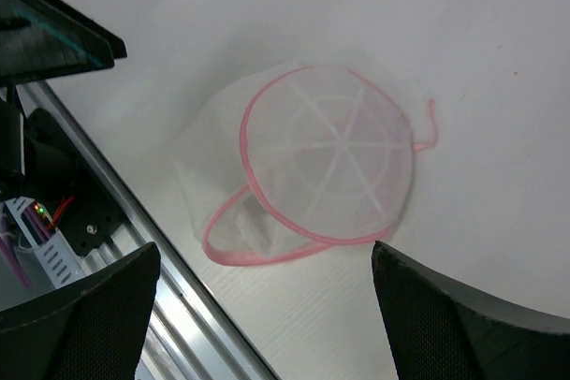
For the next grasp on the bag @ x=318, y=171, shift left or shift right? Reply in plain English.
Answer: Right, that's it.
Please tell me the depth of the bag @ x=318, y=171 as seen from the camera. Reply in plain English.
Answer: Its depth is about 35.5 cm.
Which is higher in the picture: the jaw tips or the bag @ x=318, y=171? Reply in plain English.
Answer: In the picture, the bag @ x=318, y=171 appears higher than the jaw tips.
